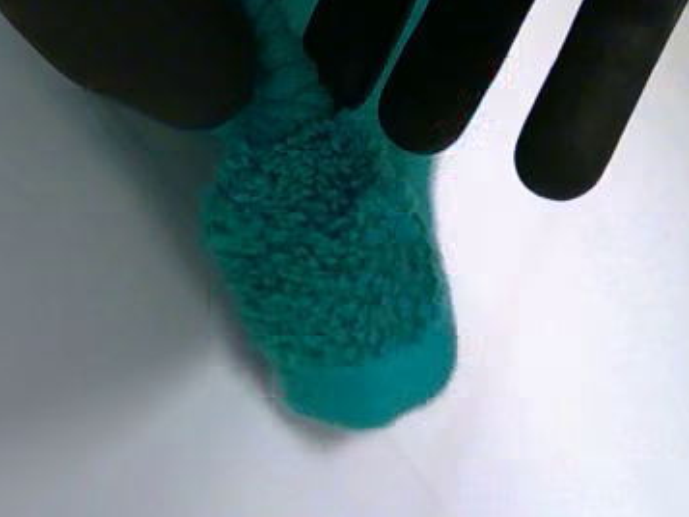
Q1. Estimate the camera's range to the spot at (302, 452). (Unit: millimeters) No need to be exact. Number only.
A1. 166

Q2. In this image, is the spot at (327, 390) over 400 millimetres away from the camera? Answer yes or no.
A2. No

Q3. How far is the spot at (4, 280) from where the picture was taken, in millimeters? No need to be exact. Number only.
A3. 135

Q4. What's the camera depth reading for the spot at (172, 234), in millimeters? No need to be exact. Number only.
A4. 163

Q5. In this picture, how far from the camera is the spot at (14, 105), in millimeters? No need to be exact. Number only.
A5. 148

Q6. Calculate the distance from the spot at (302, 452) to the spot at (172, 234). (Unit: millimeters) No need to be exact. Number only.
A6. 54

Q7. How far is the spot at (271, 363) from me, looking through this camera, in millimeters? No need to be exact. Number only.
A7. 162

